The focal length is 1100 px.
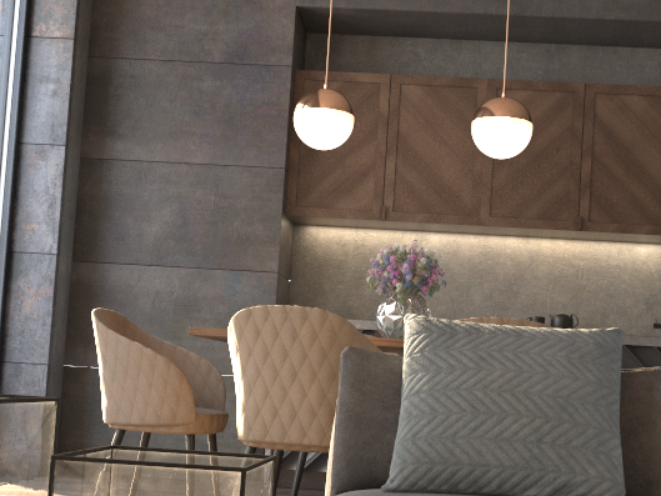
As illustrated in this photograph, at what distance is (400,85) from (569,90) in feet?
3.22

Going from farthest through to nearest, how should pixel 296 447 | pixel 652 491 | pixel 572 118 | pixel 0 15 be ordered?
pixel 572 118 > pixel 0 15 > pixel 296 447 > pixel 652 491

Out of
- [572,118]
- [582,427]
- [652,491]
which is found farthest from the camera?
[572,118]

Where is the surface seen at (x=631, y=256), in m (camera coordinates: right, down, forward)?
(1.82, 0.05, 6.59)

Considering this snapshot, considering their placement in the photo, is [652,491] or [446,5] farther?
[446,5]

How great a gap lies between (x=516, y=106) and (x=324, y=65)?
287cm

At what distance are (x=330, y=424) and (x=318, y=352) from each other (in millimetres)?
230

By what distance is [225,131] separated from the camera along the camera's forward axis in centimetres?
645

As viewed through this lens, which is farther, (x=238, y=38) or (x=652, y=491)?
(x=238, y=38)

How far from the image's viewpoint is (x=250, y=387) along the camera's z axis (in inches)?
138

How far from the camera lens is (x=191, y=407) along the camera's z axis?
13.3 ft

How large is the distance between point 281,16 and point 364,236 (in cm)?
138

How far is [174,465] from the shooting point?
824mm

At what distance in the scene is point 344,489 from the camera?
259cm

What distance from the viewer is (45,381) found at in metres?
6.03

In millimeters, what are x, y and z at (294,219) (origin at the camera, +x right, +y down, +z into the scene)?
(-213, -168, 6615)

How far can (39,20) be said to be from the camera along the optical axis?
628cm

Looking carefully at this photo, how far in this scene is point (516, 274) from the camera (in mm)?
6653

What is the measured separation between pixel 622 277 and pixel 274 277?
6.89 ft

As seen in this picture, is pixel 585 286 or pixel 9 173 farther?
pixel 585 286

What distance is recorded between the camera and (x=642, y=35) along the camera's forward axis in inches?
257

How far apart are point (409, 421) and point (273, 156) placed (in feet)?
13.5

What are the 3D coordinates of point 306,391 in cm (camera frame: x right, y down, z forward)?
(-7, 45, 345)
